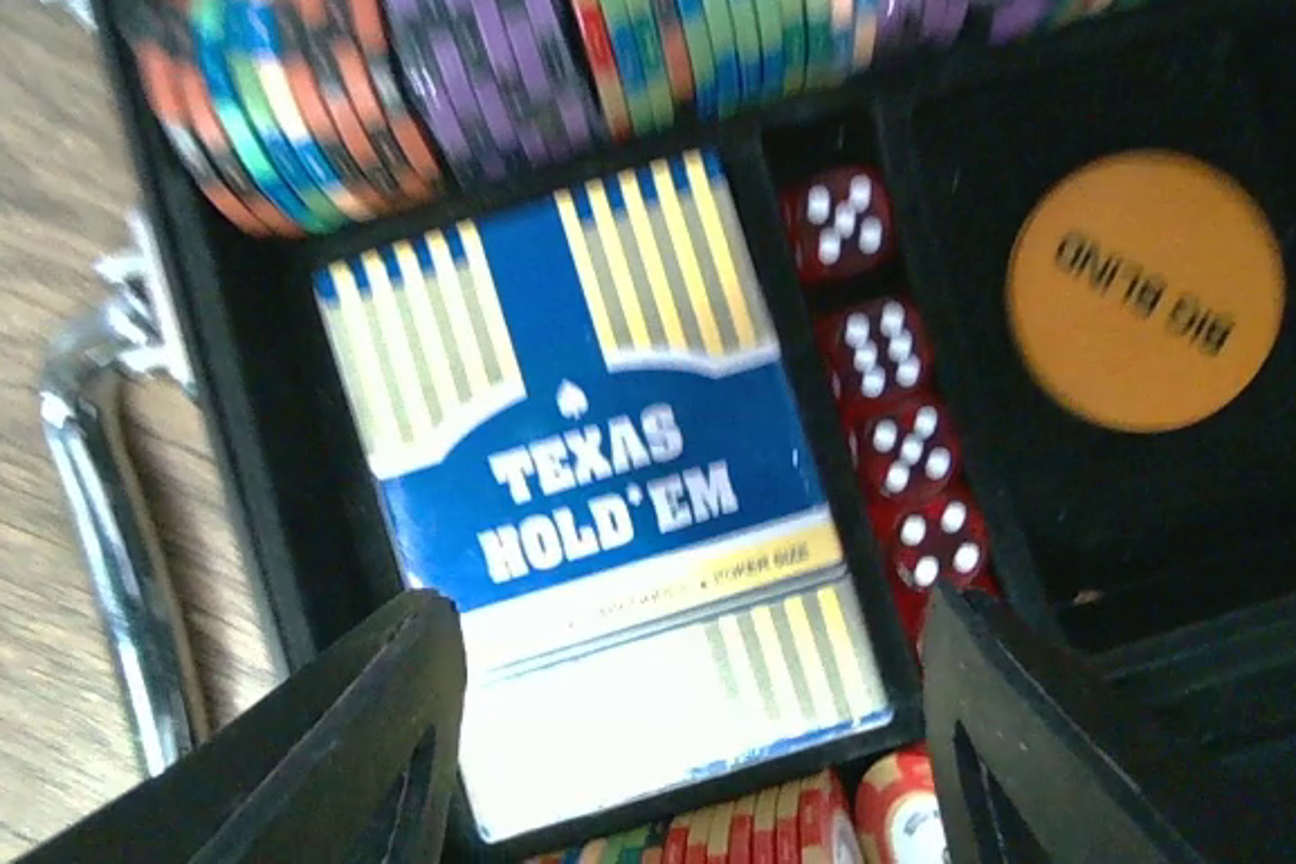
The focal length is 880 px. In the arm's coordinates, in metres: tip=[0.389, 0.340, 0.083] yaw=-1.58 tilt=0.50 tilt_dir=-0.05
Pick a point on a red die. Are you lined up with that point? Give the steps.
Red die: pixel (841, 212)
Spot straight below the gripper: (687, 567)
Gap right in the picture ≈ 0.024 m
Gap up in the picture ≈ 0.056 m
Picture right, in the arm's axes = (cos(yaw), sin(yaw)) = (cos(-1.58), sin(-1.58)) = (-0.009, -1.000)
Picture up, in the arm's axes = (-sin(yaw), cos(yaw)) = (1.000, -0.009)
Move = gap right × picture right + gap up × picture up = 0.024 × (-0.009, -1.000) + 0.056 × (1.000, -0.009) = (0.056, -0.025) m
New position = tip + move = (0.389, 0.340) + (0.056, -0.025) = (0.445, 0.315) m
Distance to move = √(0.056² + (-0.025)²) = 0.061 m
Lined up (within 0.02 m)? 0.061 ≥ 0.02, so no
